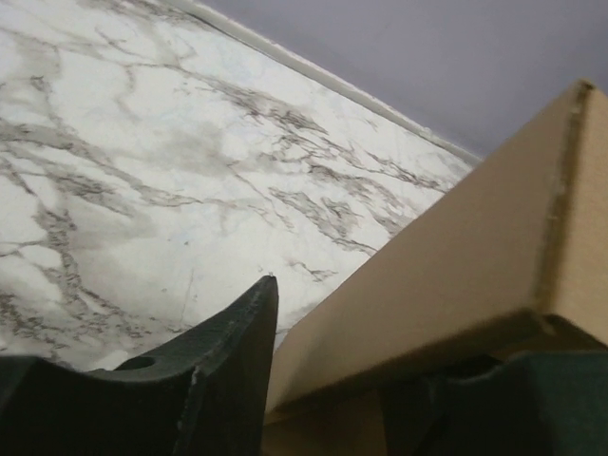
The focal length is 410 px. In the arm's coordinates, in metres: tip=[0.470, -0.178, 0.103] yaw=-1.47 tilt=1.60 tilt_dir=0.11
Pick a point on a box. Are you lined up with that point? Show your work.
Box: pixel (573, 254)
Where the gripper would land if lowered vertically: (242, 370)
Gap right in the picture ≈ -0.002 m
Gap up in the picture ≈ -0.046 m (measured in the arm's xy plane; from this camera angle, the point appears above the landing spot)
Picture right, in the arm's axes = (cos(yaw), sin(yaw)) = (cos(-1.47), sin(-1.47)) = (0.101, -0.995)
Picture up, in the arm's axes = (-sin(yaw), cos(yaw)) = (0.995, 0.101)
Move = gap right · picture right + gap up · picture up = -0.002 · (0.101, -0.995) + (-0.046) · (0.995, 0.101) = (-0.046, -0.003) m
Target = tip + move = (0.470, -0.178) + (-0.046, -0.003) = (0.424, -0.181) m
Distance to move = √((-0.046)² + (-0.003)²) = 0.046 m
Lined up (within 0.02 m)? 0.046 ≥ 0.02, so no
